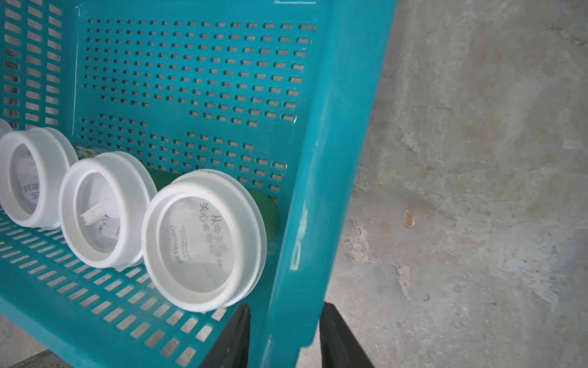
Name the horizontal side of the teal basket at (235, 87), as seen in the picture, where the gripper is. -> right
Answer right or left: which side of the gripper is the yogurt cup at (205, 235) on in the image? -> left
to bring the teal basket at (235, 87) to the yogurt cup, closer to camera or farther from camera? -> closer
